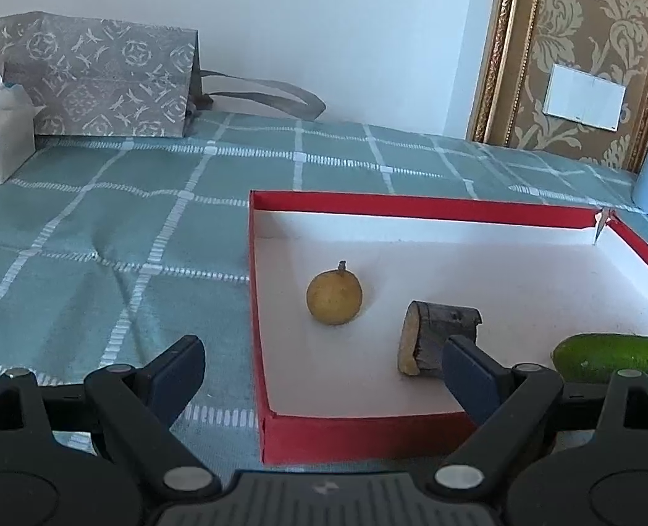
- What is the distance between the camera and the white floor at pixel (474, 274)? (in m) Roughly is fine. Just the number.
= 0.31
- What is the distance between the camera and the short stem at pixel (341, 267)? (in m) Roughly is fine. Just the number.
= 0.25
- What is the distance between the camera and the green checked table at pixel (52, 266)? (in m) Roughly is fine. Just the number.
= 0.25
- What is the distance between the camera and the spot at pixel (375, 54)? (in m) Roughly is fine. Just the number.
= 0.72
- What is the distance between the camera and the spot at pixel (411, 118)? (in m) Roughly is fine. Just the number.
= 0.78
- What is the distance between the camera and the spot at pixel (265, 31)? (in m) Roughly is fine. Just the number.
= 0.68
- how far apart the white floor at pixel (474, 274) and the green checked table at pixel (52, 266)
(in m) Roughly is fine. Just the number.
= 0.28
